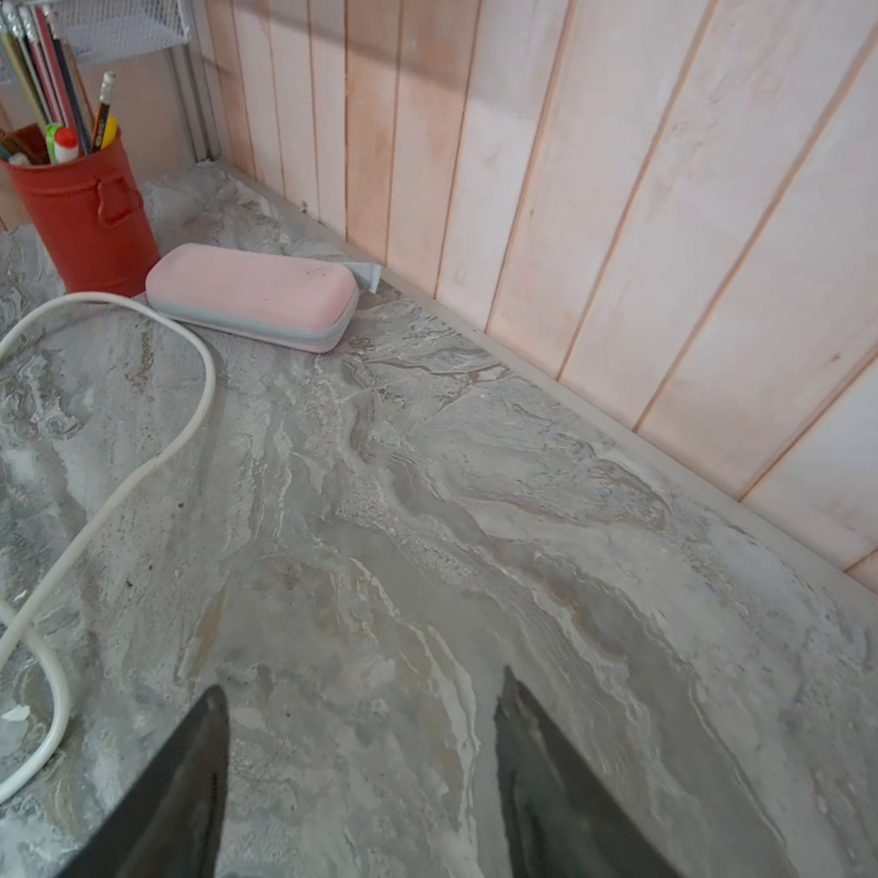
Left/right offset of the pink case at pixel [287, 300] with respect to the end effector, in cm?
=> left: 6.7
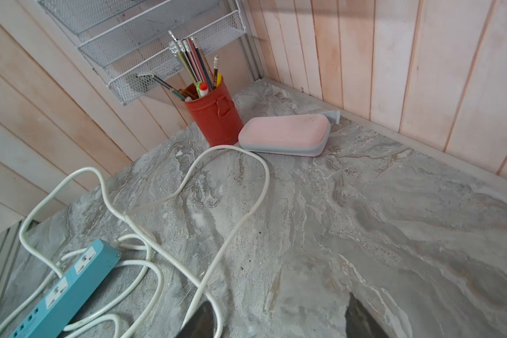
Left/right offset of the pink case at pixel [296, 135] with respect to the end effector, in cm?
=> right: 2.1
